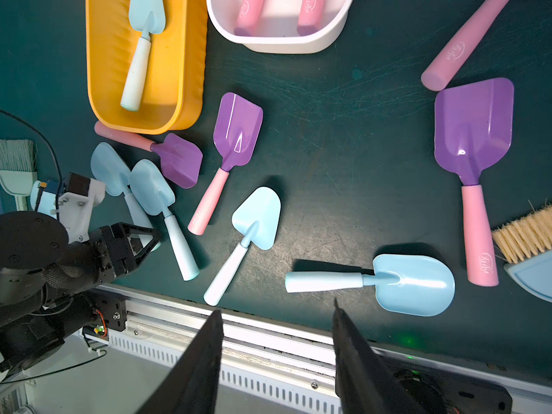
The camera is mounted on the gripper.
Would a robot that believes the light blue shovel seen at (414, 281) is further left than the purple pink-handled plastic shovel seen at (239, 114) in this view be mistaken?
Yes.
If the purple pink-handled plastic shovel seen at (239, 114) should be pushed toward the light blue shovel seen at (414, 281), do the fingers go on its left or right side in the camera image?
Left.
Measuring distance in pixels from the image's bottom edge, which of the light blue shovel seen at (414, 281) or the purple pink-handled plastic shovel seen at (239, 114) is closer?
The light blue shovel.
